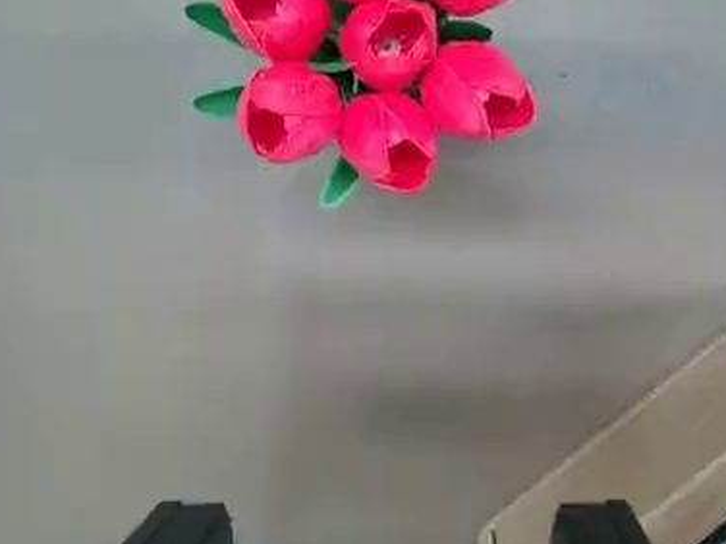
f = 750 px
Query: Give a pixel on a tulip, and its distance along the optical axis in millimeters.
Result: (373, 27), 242 mm
